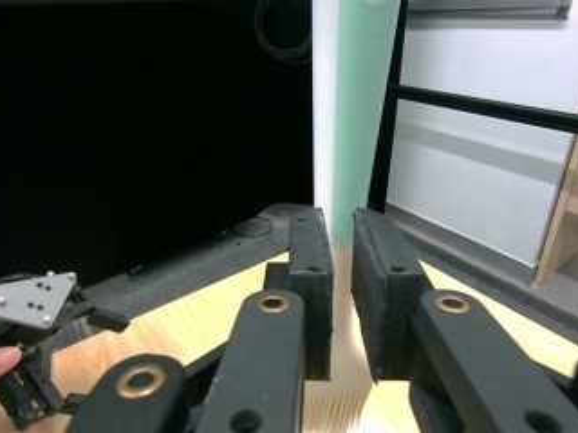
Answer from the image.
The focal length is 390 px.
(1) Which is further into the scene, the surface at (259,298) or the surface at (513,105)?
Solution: The surface at (513,105), it's more distant.
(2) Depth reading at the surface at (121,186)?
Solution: Close to 142 cm.
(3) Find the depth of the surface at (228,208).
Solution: It's roughly 174 cm from the lens.
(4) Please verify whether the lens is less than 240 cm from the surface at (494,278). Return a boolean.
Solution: true
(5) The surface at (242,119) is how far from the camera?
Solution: The depth is 161 cm.
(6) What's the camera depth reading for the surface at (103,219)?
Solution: Around 143 cm.
